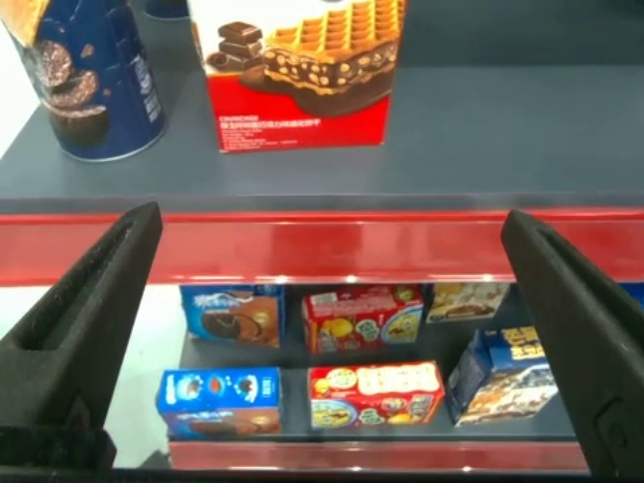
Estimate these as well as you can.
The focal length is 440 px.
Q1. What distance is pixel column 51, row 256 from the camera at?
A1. 21.5 centimetres.

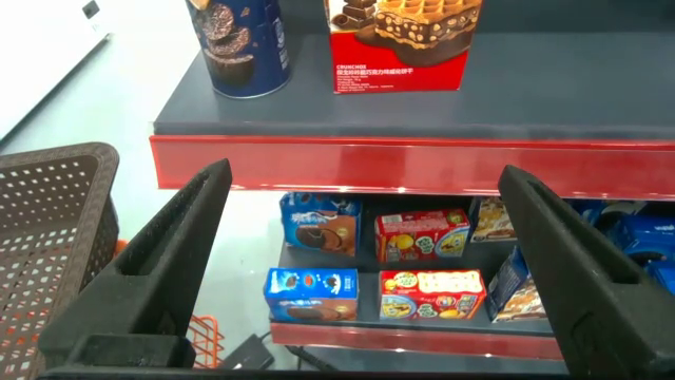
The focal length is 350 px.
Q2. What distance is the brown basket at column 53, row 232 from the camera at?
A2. 33.9 centimetres.

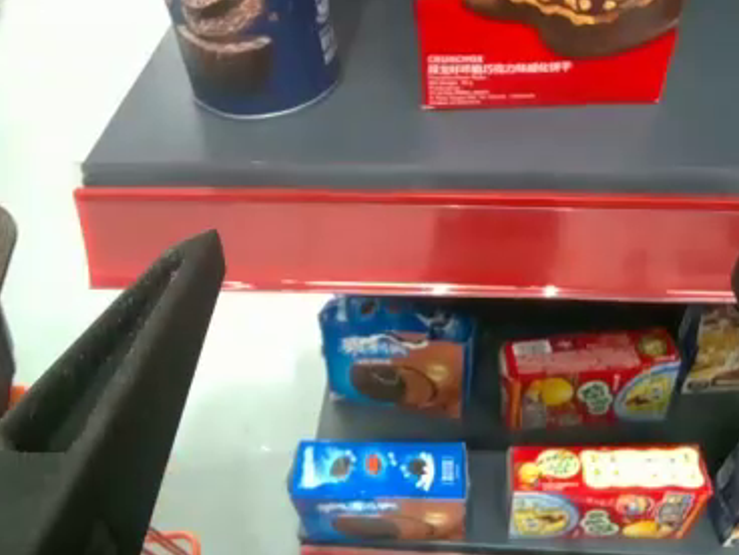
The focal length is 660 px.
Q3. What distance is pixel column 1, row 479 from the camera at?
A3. 7.8 centimetres.

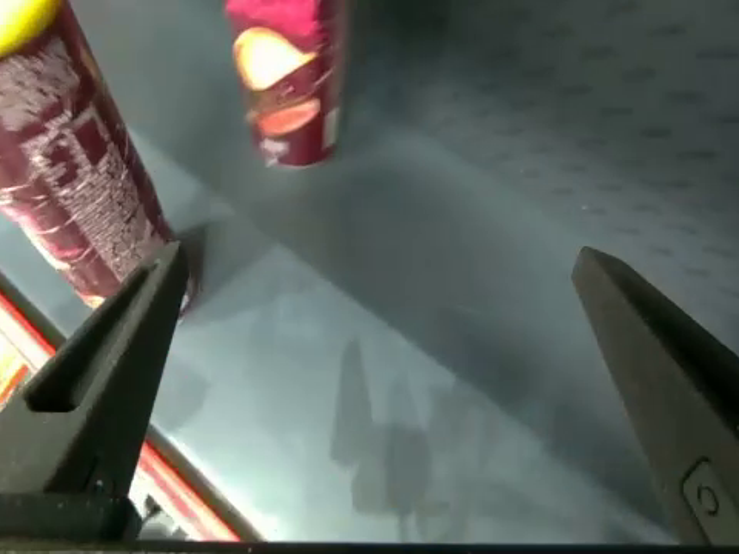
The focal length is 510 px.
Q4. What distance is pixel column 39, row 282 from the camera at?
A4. 32.6 centimetres.

